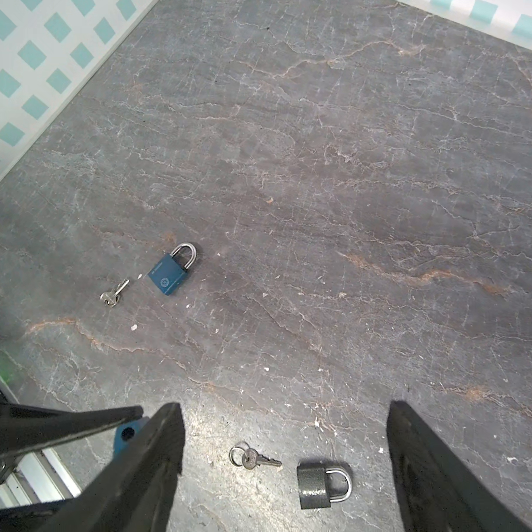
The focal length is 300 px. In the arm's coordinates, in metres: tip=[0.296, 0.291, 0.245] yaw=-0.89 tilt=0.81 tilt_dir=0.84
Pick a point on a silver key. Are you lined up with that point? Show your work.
Silver key: pixel (111, 298)
Going straight down, the gripper lands at: (318, 381)
Error right in the image ≈ -0.258 m
Error up in the image ≈ 0.093 m
Image right, in the arm's axes = (cos(yaw), sin(yaw)) = (cos(-0.89), sin(-0.89)) = (0.629, -0.777)
Image up, in the arm's axes = (-sin(yaw), cos(yaw)) = (0.777, 0.629)
Move = error right × image right + error up × image up = -0.258 × (0.629, -0.777) + 0.093 × (0.777, 0.629) = (-0.090, 0.259) m
New position = tip + move = (0.296, 0.291) + (-0.090, 0.259) = (0.206, 0.550) m
Length of the move = √((-0.090)² + 0.259²) = 0.274 m
Lined up (within 0.02 m)? 0.274 ≥ 0.02, so no
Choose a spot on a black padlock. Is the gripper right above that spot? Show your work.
Black padlock: pixel (314, 497)
Going straight down, the gripper lands at: (318, 381)
Error right in the image ≈ -0.008 m
Error up in the image ≈ -0.094 m
Image right, in the arm's axes = (cos(yaw), sin(yaw)) = (cos(-0.89), sin(-0.89)) = (0.629, -0.777)
Image up, in the arm's axes = (-sin(yaw), cos(yaw)) = (0.777, 0.629)
Move = error right × image right + error up × image up = -0.008 × (0.629, -0.777) + (-0.094) × (0.777, 0.629) = (-0.078, -0.053) m
New position = tip + move = (0.296, 0.291) + (-0.078, -0.053) = (0.218, 0.238) m
Length of the move = √((-0.078)² + (-0.053)²) = 0.094 m
Lined up (within 0.02 m)? 0.094 ≥ 0.02, so no
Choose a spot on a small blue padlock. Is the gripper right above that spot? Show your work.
Small blue padlock: pixel (166, 274)
Going straight down, the gripper lands at: (318, 381)
Error right in the image ≈ -0.178 m
Error up in the image ≈ 0.114 m
Image right, in the arm's axes = (cos(yaw), sin(yaw)) = (cos(-0.89), sin(-0.89)) = (0.629, -0.777)
Image up, in the arm's axes = (-sin(yaw), cos(yaw)) = (0.777, 0.629)
Move = error right × image right + error up × image up = -0.178 × (0.629, -0.777) + 0.114 × (0.777, 0.629) = (-0.023, 0.210) m
New position = tip + move = (0.296, 0.291) + (-0.023, 0.210) = (0.273, 0.501) m
Length of the move = √((-0.023)² + 0.210²) = 0.211 m
Lined up (within 0.02 m)? 0.211 ≥ 0.02, so no
